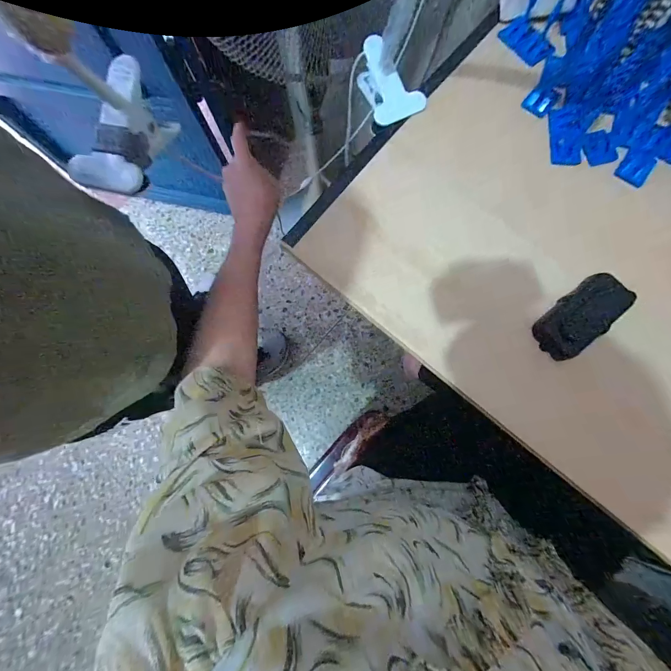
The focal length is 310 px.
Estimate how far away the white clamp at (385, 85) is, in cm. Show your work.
Opposite edges: (364, 40), (419, 112)
Actual size ≈ 11.8 cm
Size in the image = √((419 − 364)² + (112 − 40)²) = 91 px
Distance from the camera = focal length × actual size / size in the image = 310 × 11.8 / 91 = 40.2 cm
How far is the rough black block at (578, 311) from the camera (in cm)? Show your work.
Opposite edges: (540, 349), (622, 284)
Actual size ≈ 11.6 cm
Size in the image = √((622 − 540)² + (349 − 284)²) = 105 px
Distance from the camera = focal length × actual size / size in the image = 310 × 11.6 / 105 = 34.2 cm
